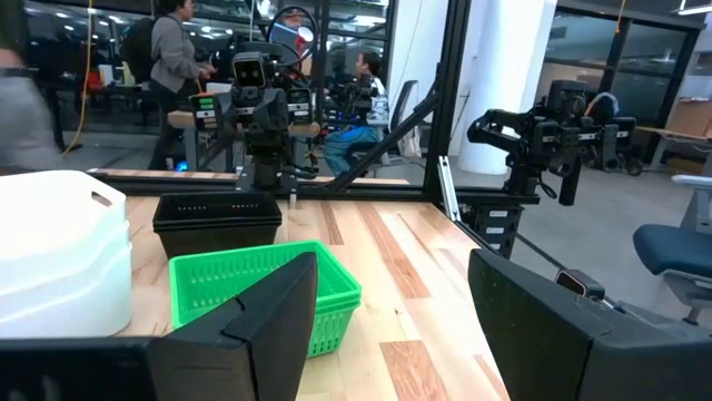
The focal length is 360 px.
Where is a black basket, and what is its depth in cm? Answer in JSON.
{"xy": [211, 222], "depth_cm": 46.7}
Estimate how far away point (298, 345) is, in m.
0.085
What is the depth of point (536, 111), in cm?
85.9
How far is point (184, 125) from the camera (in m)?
2.046
